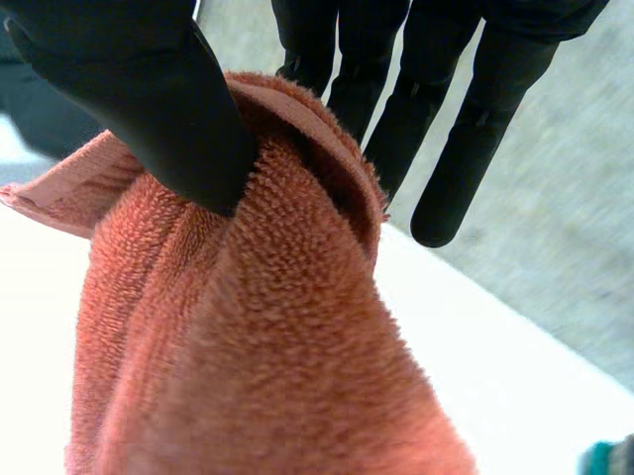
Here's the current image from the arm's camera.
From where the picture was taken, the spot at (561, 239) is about 59.1 cm away.
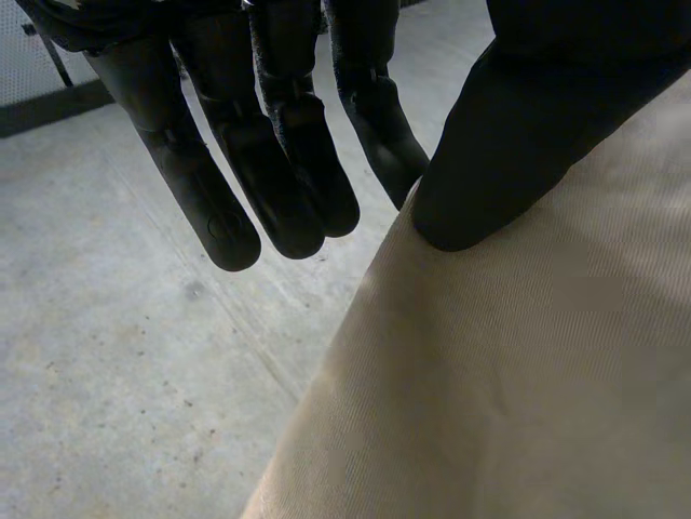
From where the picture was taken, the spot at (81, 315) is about 76.7 cm away.
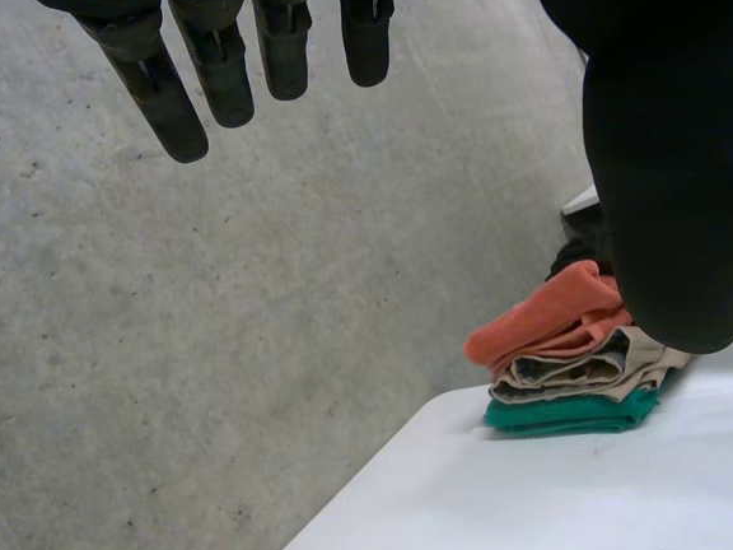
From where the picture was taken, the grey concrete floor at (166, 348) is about 64.5 cm away.
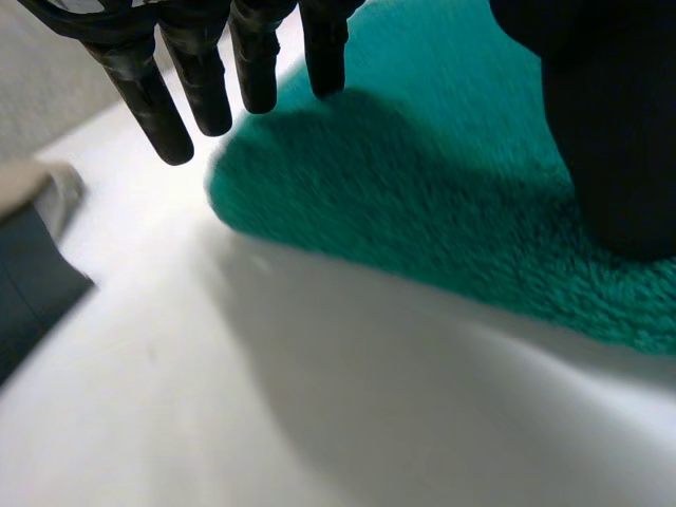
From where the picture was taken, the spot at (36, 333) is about 20.5 cm away.
